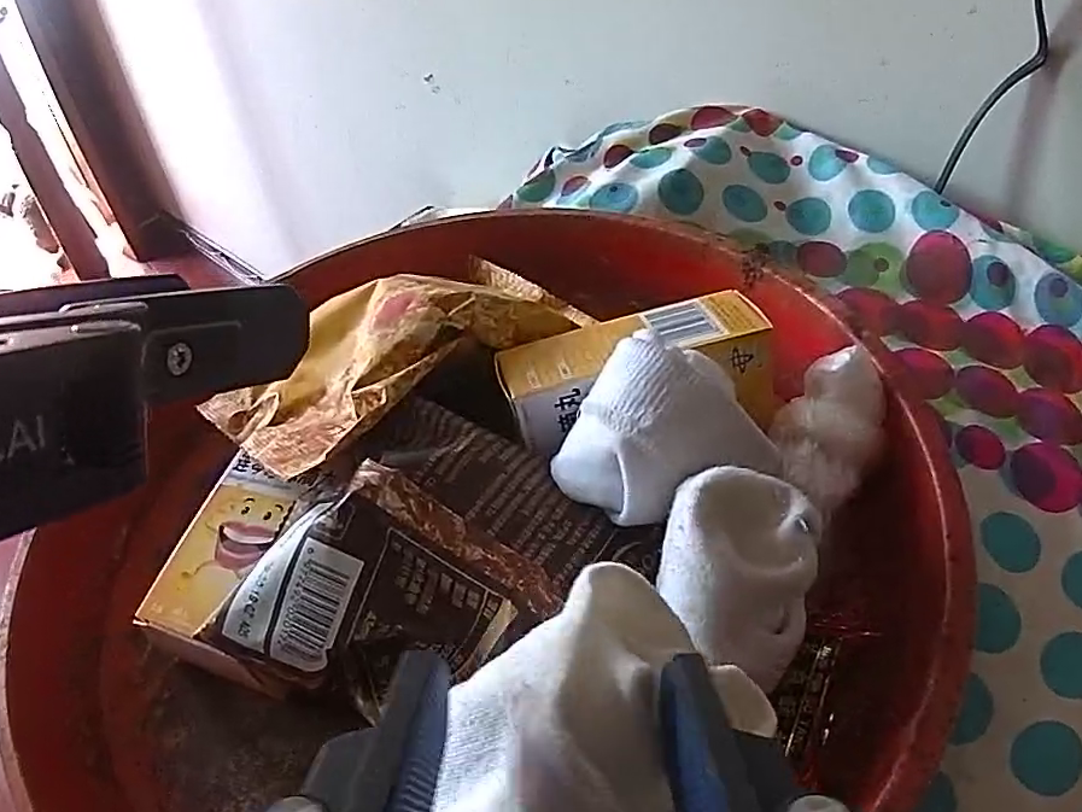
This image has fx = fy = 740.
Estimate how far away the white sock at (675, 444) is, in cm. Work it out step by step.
True size ≈ 4.7 cm
Edges: (629, 525), (719, 369)
Apparent size = √((719 - 629)² + (525 - 369)²) = 180 px
Distance from the camera = focal length · true size / apparent size = 740 · 4.7 / 180 = 19.3 cm
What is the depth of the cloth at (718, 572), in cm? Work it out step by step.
True size ≈ 3.5 cm
Edges: (660, 560), (807, 591)
Apparent size = √((807 - 660)² + (591 - 560)²) = 150 px
Distance from the camera = focal length · true size / apparent size = 740 · 3.5 / 150 = 17.3 cm
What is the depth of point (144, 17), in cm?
100.5
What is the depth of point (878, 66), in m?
0.313
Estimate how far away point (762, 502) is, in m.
0.170
